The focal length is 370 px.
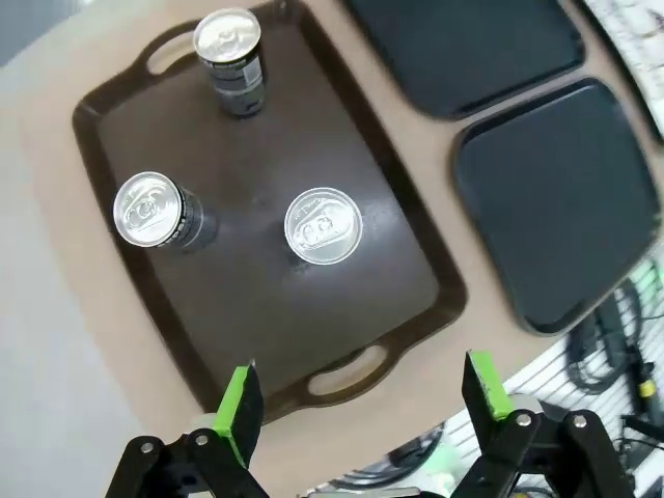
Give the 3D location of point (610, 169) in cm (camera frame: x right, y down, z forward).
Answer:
(38.0, -13.8, 41.7)

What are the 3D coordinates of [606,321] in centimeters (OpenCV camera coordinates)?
(51.1, 10.1, 58.7)

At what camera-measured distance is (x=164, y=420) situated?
1.163 ft

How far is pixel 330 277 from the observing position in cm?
36.8

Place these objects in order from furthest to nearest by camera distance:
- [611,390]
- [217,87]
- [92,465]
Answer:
[611,390], [92,465], [217,87]

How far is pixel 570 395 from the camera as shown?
59.0cm

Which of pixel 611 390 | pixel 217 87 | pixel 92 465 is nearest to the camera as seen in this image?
pixel 217 87

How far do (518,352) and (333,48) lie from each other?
1.303 ft

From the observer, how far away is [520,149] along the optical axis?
394mm

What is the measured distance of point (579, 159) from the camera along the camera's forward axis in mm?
408

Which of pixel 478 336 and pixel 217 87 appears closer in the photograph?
pixel 217 87

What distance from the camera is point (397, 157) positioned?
354mm

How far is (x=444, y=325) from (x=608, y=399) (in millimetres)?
568

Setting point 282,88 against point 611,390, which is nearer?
point 282,88

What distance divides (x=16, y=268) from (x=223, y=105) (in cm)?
31.0

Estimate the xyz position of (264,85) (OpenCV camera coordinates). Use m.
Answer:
(-0.070, -0.170, 0.317)

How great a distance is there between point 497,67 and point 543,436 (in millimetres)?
443

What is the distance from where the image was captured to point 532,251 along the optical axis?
398mm

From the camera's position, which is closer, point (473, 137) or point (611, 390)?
point (473, 137)

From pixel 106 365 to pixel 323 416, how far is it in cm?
24.4

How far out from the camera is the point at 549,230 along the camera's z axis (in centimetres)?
40.1

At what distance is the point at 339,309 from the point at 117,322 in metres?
0.235

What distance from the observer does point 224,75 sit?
255 mm
